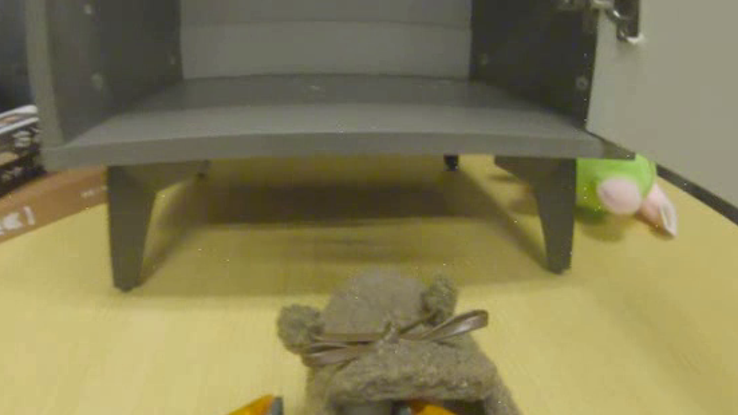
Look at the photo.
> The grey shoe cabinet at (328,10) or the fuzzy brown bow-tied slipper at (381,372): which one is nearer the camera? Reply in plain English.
Between the grey shoe cabinet at (328,10) and the fuzzy brown bow-tied slipper at (381,372), the one that comes first in depth is the fuzzy brown bow-tied slipper.
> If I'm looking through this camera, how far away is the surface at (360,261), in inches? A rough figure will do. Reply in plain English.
The surface at (360,261) is at a depth of 13 in.
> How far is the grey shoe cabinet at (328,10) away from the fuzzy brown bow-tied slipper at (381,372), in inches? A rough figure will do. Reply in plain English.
Taking depth into account, the grey shoe cabinet at (328,10) and the fuzzy brown bow-tied slipper at (381,372) are 17 in apart.
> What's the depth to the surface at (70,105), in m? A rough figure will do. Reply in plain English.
The estimated depth of the surface at (70,105) from the camera is 0.20 m.
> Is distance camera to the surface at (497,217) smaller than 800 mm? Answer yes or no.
Yes
